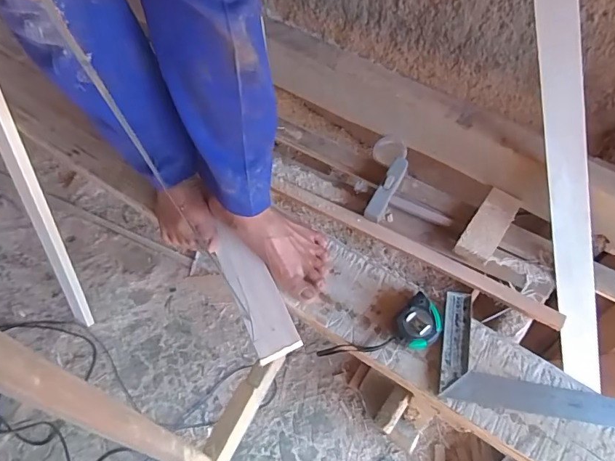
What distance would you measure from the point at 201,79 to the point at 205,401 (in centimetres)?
102.9

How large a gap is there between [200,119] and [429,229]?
18.88 inches

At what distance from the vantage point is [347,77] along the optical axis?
907 mm

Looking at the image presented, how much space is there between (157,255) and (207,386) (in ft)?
1.575

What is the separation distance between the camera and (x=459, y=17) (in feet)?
3.062

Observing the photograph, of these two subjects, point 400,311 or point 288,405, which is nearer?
point 400,311

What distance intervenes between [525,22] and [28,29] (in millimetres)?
851

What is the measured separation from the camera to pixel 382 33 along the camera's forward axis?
3.574 ft

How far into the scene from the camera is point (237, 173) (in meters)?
0.606

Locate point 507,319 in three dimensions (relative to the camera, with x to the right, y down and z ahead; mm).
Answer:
(362, 162, 742)

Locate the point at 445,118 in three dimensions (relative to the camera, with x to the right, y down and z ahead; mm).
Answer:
(269, -215, 819)

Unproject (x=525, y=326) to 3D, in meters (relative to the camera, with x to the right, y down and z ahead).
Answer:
(0.395, 0.174, 0.738)

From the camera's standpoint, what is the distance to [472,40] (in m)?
0.956

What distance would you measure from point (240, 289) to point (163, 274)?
87.9 cm

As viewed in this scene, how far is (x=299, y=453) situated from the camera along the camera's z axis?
118.0cm

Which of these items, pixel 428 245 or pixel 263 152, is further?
pixel 428 245

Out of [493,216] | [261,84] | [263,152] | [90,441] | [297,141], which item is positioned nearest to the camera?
[261,84]

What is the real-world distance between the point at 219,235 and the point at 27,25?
0.347 m

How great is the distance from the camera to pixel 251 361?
1.312 metres

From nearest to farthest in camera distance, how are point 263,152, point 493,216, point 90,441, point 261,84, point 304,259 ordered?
1. point 261,84
2. point 263,152
3. point 304,259
4. point 493,216
5. point 90,441

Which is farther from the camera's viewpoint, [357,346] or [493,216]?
[493,216]

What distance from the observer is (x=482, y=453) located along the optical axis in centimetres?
110.4

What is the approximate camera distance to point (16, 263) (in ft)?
5.087
